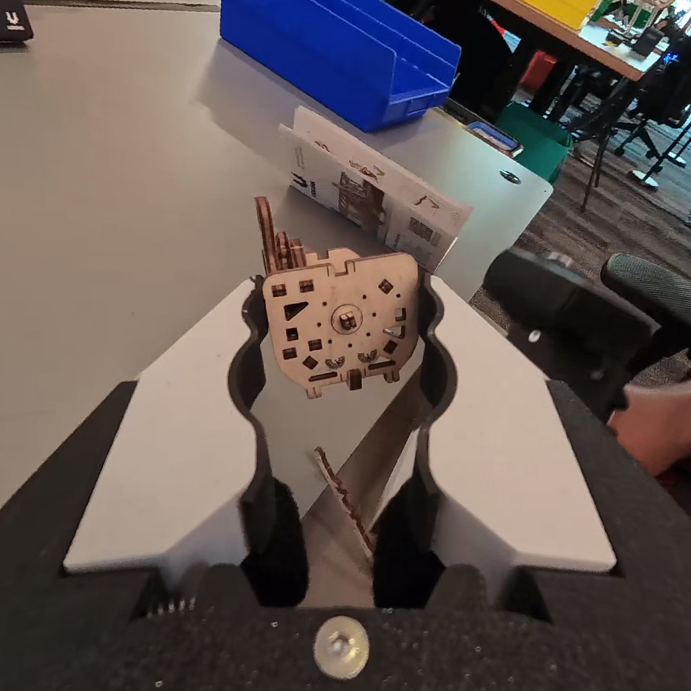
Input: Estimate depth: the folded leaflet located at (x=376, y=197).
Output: 35.8 cm
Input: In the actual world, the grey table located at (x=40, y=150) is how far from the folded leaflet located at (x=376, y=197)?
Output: 26.2 cm
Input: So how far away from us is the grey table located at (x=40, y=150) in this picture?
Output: 34.8 cm
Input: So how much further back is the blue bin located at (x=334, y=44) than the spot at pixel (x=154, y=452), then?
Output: 46.1 cm
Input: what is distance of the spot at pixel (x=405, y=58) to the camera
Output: 69.1 cm
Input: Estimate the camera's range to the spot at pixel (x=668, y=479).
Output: 28.9 cm
